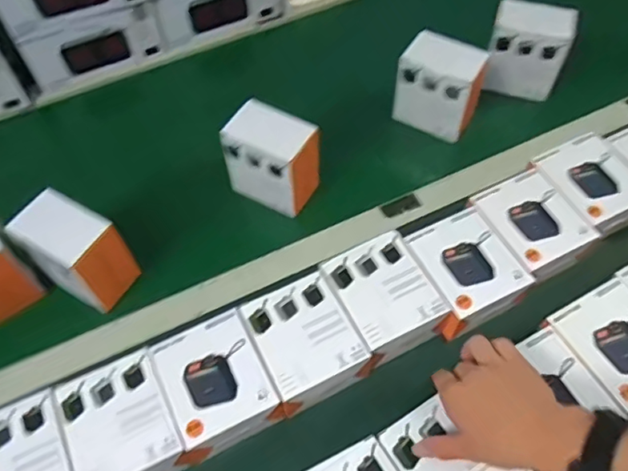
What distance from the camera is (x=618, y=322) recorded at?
56.7 centimetres

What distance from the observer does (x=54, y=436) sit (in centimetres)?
52.8

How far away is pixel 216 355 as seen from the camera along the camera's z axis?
56.6 cm

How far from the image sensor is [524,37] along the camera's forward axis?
745 millimetres

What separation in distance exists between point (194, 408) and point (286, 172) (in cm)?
28.2

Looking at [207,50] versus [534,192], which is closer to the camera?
[534,192]

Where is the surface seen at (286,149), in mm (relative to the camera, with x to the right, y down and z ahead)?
(-31, -98, 646)

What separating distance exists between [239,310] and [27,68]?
0.485 metres

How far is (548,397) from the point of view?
45.5 cm

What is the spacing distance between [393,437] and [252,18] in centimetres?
67.5

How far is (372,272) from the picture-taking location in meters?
0.608

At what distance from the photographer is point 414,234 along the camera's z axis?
2.064 ft

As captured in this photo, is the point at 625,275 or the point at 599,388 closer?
the point at 599,388

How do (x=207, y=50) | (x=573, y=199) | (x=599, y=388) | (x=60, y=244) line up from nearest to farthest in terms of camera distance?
(x=599, y=388) → (x=60, y=244) → (x=573, y=199) → (x=207, y=50)

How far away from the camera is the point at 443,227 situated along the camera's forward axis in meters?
0.634

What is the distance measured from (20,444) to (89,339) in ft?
0.446

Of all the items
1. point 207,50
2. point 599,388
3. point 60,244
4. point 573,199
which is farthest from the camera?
point 207,50

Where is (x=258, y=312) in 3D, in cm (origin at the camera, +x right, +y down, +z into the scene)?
(-5.8, 8.0, 58.8)

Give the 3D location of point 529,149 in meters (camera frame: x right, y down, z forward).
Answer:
(0.285, -0.114, 0.751)

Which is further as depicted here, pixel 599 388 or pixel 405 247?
pixel 405 247

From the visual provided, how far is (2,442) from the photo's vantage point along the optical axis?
523mm

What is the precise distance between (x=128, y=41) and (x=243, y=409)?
57.0 centimetres

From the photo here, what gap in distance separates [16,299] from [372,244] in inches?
15.55
